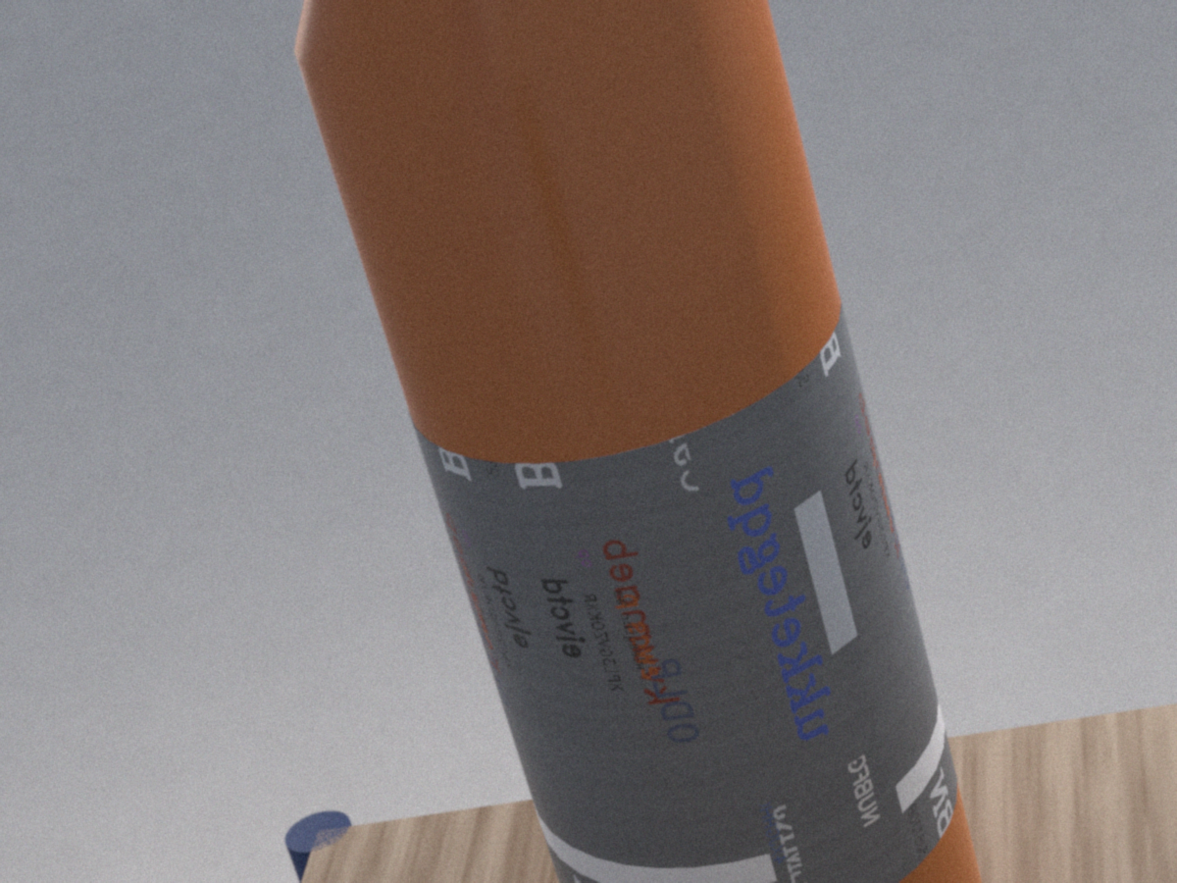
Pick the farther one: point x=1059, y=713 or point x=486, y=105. point x=1059, y=713
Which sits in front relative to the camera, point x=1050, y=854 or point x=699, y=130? point x=699, y=130
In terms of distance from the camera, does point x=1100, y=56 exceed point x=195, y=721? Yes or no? yes
